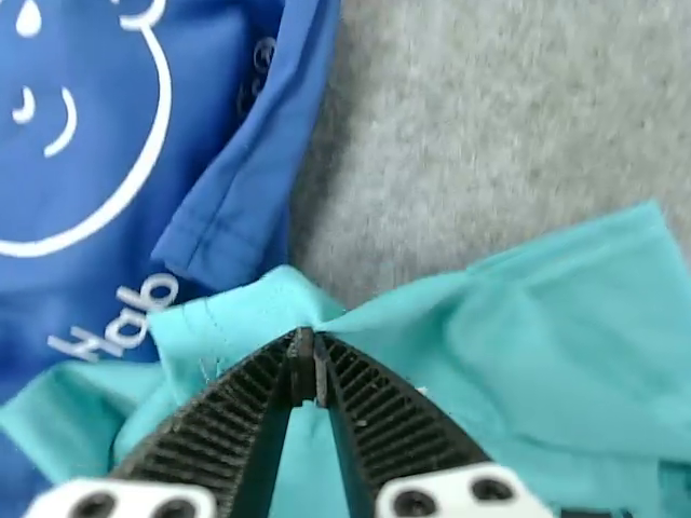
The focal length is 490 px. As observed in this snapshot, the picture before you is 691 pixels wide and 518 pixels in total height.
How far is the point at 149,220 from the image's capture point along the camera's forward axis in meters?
0.150

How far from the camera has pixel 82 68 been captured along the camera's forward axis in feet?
0.469

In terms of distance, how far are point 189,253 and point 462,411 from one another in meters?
0.105

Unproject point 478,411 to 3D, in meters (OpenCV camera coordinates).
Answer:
(0.050, 0.053, 0.169)

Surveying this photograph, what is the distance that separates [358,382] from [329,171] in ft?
0.362

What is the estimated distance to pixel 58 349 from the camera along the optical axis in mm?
162

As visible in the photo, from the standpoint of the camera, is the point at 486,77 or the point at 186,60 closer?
the point at 186,60

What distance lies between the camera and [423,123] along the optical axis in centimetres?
20.0

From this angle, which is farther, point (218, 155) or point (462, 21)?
point (462, 21)

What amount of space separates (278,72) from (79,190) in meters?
0.070

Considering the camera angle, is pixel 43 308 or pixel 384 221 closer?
pixel 43 308

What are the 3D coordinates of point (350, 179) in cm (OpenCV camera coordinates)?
(0.7, -3.1, 19.9)

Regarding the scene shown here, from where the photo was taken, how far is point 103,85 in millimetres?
144

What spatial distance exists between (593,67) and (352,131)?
0.104m

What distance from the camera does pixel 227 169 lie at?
15.1 cm

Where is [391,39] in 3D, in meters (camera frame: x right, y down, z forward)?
(0.023, -0.088, 0.200)

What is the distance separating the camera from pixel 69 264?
14.8 cm

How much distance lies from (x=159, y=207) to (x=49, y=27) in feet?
0.194

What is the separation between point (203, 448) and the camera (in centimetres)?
8.7

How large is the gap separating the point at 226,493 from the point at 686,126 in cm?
22.9

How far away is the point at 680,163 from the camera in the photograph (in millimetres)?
206
